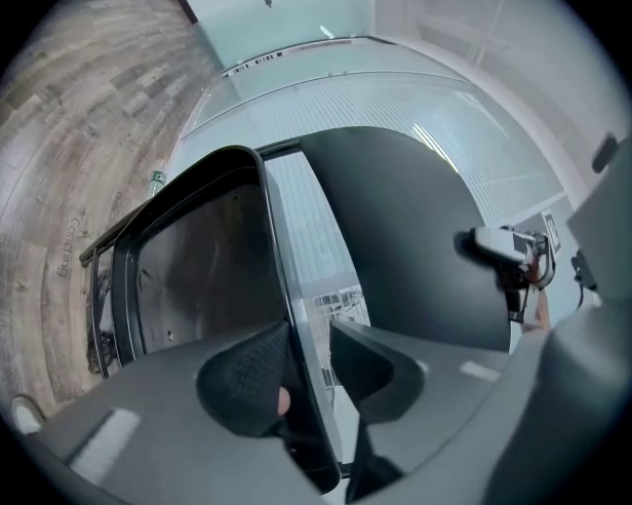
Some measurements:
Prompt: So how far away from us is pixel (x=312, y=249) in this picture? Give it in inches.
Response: 15.5 inches

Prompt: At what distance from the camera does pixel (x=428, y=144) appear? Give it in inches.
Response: 15.5 inches

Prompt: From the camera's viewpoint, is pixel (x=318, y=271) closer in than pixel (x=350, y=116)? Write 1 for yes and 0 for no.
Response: 1

